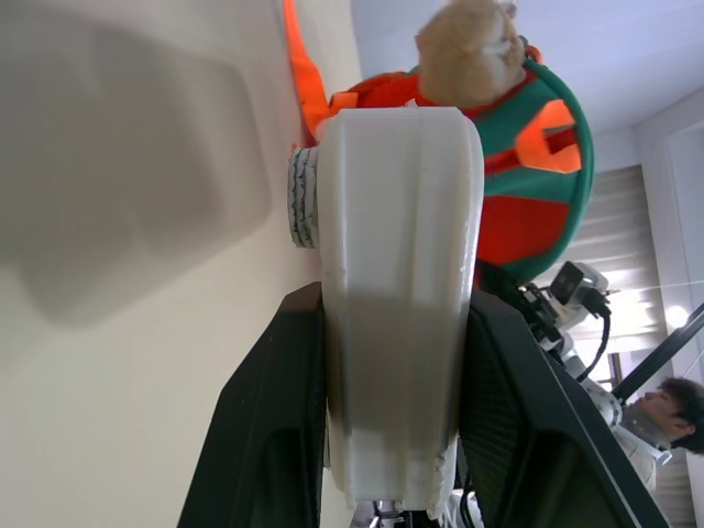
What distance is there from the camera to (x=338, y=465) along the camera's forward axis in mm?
92

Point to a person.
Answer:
(660, 407)

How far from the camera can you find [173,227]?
15.5cm

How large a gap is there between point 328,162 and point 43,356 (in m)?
0.09

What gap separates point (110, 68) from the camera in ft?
0.43

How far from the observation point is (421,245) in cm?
7.3

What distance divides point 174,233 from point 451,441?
11.8 cm

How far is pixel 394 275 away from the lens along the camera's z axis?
74 mm

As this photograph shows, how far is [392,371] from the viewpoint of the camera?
0.08 metres

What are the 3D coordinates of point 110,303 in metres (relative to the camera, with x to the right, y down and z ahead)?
(-0.071, 0.011, 0.127)

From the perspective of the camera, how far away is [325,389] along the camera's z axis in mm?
79

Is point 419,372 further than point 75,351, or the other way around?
point 75,351

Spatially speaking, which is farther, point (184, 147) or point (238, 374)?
point (184, 147)

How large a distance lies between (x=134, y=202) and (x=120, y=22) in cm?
5.8

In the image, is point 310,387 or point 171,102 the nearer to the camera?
point 310,387

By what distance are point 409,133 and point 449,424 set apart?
2.11 inches

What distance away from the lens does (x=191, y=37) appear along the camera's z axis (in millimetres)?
172

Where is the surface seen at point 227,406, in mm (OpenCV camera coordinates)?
(-19, 21, 66)

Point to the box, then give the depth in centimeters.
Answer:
(397, 275), 7.4 centimeters
